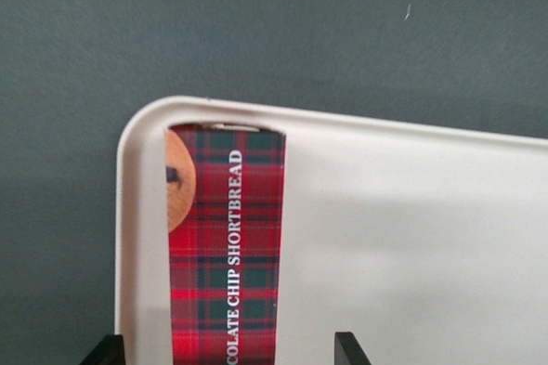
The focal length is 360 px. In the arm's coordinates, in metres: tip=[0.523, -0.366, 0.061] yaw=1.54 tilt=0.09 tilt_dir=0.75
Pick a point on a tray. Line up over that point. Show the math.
Tray: at (418, 270)
Going straight down, the gripper lands at: (226, 334)
Error right in the image ≈ 0.114 m
Error up in the image ≈ 0.009 m
Image right, in the arm's axes = (cos(yaw), sin(yaw)) = (cos(1.54), sin(1.54)) = (0.031, 1.000)
Image up, in the arm's axes = (-sin(yaw), cos(yaw)) = (-1.000, 0.031)
Move = error right × image right + error up × image up = 0.114 × (0.031, 1.000) + 0.009 × (-1.000, 0.031) = (-0.005, 0.114) m
Goal = tip + move = (0.523, -0.366) + (-0.005, 0.114) = (0.518, -0.252) m
Distance to move = √((-0.005)² + 0.114²) = 0.114 m
Lined up already (within 0.02 m)? 0.114 ≥ 0.02, so no
